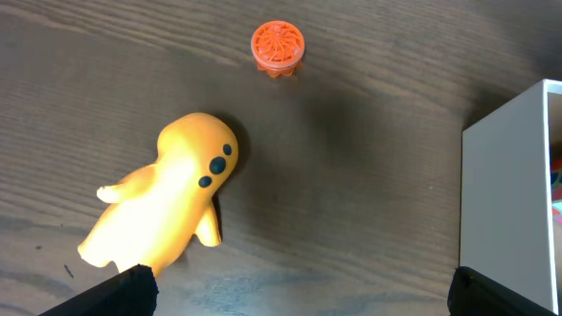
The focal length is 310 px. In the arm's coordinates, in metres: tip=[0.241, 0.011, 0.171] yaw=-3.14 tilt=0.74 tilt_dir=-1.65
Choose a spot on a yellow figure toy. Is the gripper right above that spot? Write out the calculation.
Yellow figure toy: pixel (171, 195)
Where the gripper would land: (279, 268)
Gap right in the image ≈ -0.079 m
Gap up in the image ≈ 0.050 m
Image right, in the arm's axes = (cos(yaw), sin(yaw)) = (cos(-3.14), sin(-3.14)) = (-1.000, -0.002)
Image up, in the arm's axes = (-sin(yaw), cos(yaw)) = (0.002, -1.000)
Move = gap right * image right + gap up * image up = -0.079 * (-1.000, -0.002) + 0.050 * (0.002, -1.000) = (0.079, -0.050) m
New position = tip + move = (0.241, 0.011) + (0.079, -0.050) = (0.320, -0.039) m
Distance to move = sqrt(0.079^2 + (-0.050)^2) = 0.093 m
Lined up (within 0.02 m)? 0.093 >= 0.02, so no
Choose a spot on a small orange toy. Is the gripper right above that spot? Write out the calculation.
Small orange toy: pixel (276, 47)
Where the gripper would land: (279, 268)
Gap right in the image ≈ -0.010 m
Gap up in the image ≈ 0.203 m
Image right, in the arm's axes = (cos(yaw), sin(yaw)) = (cos(-3.14), sin(-3.14)) = (-1.000, -0.002)
Image up, in the arm's axes = (-sin(yaw), cos(yaw)) = (0.002, -1.000)
Move = gap right * image right + gap up * image up = -0.010 * (-1.000, -0.002) + 0.203 * (0.002, -1.000) = (0.010, -0.203) m
New position = tip + move = (0.241, 0.011) + (0.010, -0.203) = (0.251, -0.192) m
Distance to move = sqrt(0.010^2 + (-0.203)^2) = 0.203 m
Lined up (within 0.02 m)? 0.203 >= 0.02, so no
